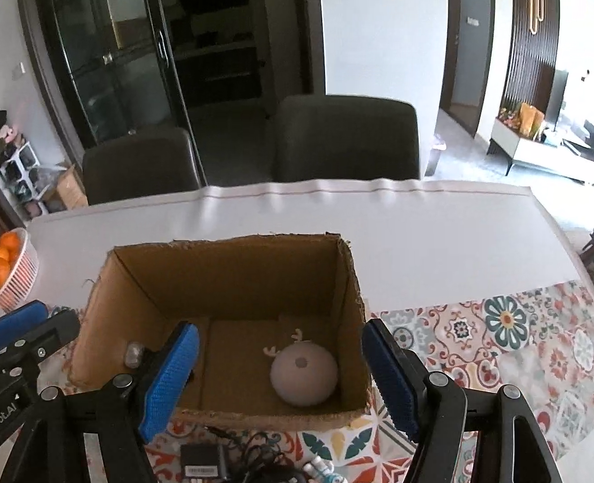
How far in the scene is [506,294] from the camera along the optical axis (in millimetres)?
343

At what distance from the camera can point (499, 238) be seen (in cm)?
42.4

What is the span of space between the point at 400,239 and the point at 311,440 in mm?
326

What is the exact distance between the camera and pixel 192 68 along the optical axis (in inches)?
99.90

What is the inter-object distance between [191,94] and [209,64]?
423mm

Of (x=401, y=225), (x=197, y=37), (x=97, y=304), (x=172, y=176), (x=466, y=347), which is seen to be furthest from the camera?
(x=197, y=37)

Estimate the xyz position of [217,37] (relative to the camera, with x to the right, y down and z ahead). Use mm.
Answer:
(-860, -2349, 2432)

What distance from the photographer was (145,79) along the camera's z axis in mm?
1114

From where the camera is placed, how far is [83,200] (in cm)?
144.2

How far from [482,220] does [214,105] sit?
3169 millimetres

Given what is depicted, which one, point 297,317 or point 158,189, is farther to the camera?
point 158,189

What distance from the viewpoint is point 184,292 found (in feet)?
0.953

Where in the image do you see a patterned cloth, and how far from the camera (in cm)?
(499,347), 28.8 cm

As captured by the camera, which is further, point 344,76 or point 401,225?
point 344,76

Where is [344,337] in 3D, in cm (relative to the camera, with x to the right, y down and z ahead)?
(4.5, 8.9, 24.6)

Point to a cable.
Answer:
[237, 480]

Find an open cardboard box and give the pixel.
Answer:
[230,270]

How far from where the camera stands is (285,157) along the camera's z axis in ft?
2.250

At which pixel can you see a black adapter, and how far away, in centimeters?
(202, 461), 20.0 centimeters

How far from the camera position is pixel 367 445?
0.232m

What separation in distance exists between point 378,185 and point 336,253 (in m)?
0.332
